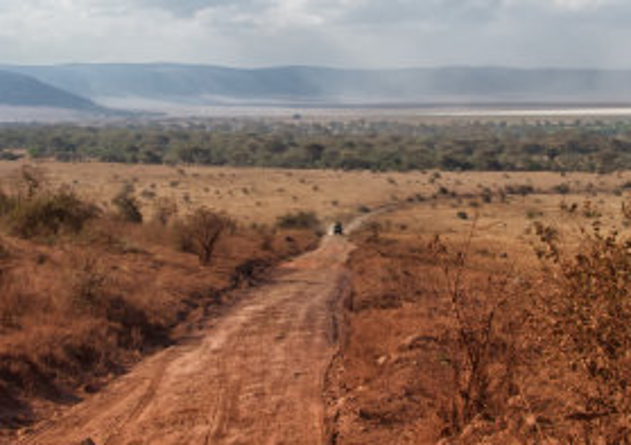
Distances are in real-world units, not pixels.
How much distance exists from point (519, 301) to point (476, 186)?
58.4 meters

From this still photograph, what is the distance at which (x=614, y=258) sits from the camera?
6.59m

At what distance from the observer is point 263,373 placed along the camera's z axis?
12463 millimetres

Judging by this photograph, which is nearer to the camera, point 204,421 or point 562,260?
point 562,260

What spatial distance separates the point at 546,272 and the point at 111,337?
8455mm

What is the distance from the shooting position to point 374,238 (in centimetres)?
3540

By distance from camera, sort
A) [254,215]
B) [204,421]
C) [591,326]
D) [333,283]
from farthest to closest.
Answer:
[254,215] > [333,283] > [204,421] > [591,326]

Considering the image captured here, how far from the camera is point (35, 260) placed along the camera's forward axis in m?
18.8

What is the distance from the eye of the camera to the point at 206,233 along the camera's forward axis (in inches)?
1019

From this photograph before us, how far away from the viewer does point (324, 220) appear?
4567 cm

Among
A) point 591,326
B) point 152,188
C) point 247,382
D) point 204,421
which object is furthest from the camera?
point 152,188

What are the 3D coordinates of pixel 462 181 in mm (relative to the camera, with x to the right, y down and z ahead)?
(11681, -3235, 69531)

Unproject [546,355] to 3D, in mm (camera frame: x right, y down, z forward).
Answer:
(1813, 1047, 6908)

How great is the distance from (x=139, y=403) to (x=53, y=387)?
129cm

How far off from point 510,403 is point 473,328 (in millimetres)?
1006

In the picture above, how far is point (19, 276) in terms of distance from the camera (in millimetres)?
16446

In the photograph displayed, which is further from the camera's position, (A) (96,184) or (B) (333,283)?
(A) (96,184)

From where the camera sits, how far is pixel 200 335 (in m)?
15.5

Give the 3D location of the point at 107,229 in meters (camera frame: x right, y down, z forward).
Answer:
(-6.03, 0.19, 25.67)

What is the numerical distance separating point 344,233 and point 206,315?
70.7 feet

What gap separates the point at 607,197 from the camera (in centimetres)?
5584

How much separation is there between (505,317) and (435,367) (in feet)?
11.7

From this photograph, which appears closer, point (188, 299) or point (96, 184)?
point (188, 299)
